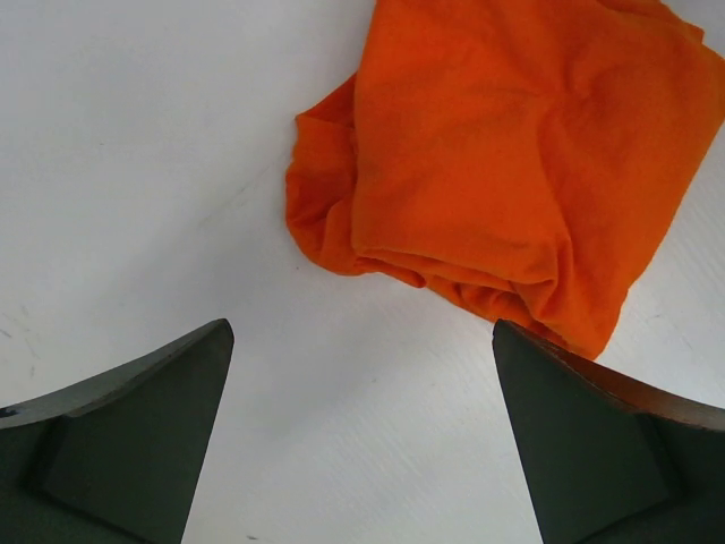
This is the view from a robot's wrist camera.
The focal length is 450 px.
Query: From the wrist camera, does the orange cloth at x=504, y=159 show up left or right of the gripper?
Result: right
Query: If the gripper moves 0.19 meters in the direction it points, is it still short of the orange cloth, or not? Answer yes or no.
Result: No.
